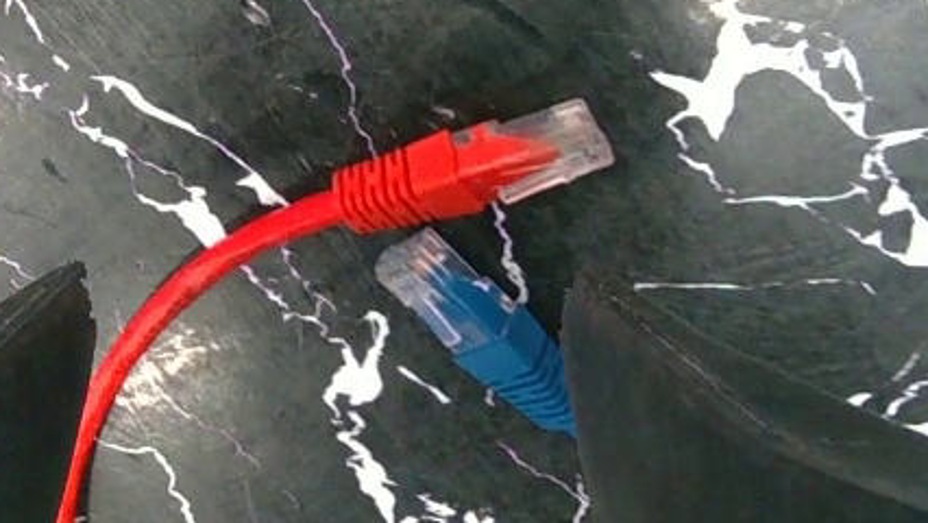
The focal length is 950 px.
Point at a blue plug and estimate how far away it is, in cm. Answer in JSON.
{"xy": [495, 338], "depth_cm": 15.4}
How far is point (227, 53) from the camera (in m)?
0.157
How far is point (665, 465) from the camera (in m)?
0.104
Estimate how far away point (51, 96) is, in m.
0.165
